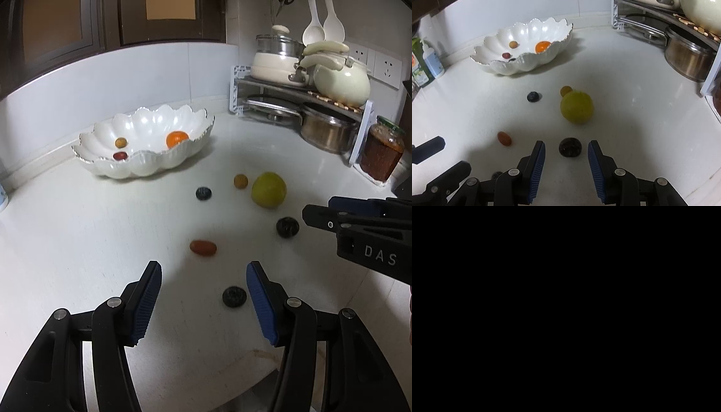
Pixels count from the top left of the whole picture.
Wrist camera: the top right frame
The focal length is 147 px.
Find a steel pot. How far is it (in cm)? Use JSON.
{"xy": [688, 60], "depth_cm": 24.1}
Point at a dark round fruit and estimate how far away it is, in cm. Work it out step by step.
Pixel: (570, 147)
Edge pixels: (570, 137), (570, 157)
Span in pixels = 157 - 137 = 20 px
True span ≈ 2.6 cm
Distance = focal length * true span / span in pixels = 147 * 2.6 / 20 = 19.1 cm
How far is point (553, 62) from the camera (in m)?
0.35
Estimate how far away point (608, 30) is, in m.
0.47
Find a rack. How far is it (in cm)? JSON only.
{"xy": [646, 7], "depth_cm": 27.3}
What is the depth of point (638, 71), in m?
0.30
